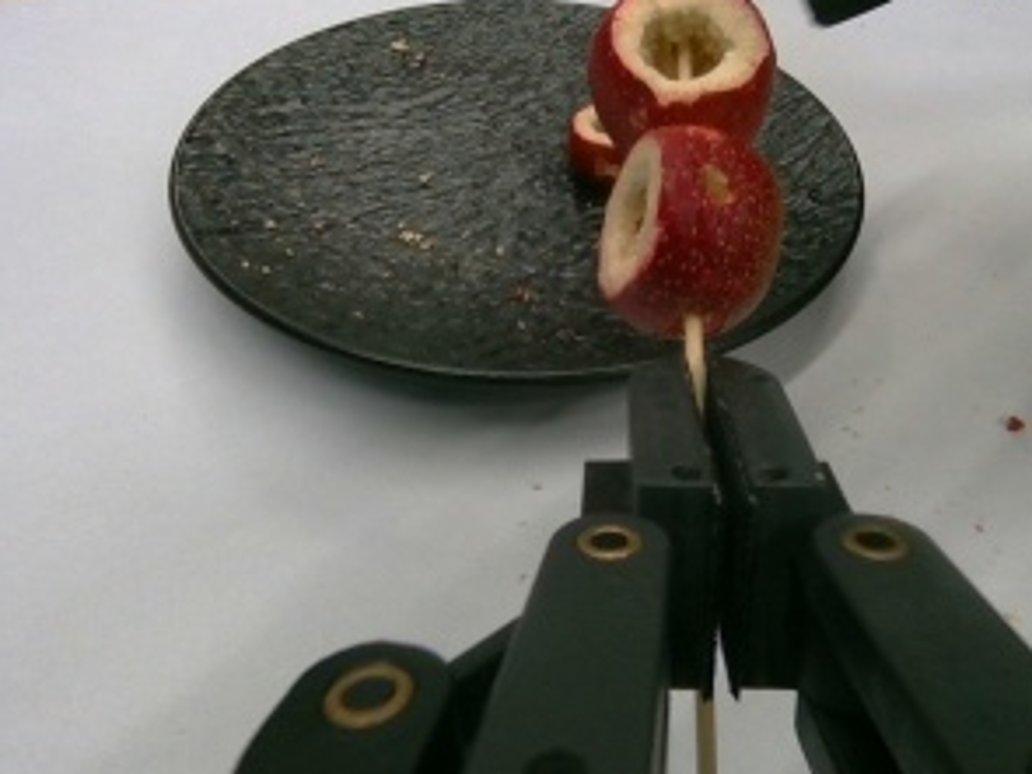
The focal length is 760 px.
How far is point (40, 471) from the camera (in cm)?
17.2
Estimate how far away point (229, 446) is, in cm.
18.0
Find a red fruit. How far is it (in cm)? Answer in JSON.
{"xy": [694, 215], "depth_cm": 9.8}
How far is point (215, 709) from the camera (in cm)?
14.0
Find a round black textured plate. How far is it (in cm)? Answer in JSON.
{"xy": [390, 218], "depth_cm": 22.5}
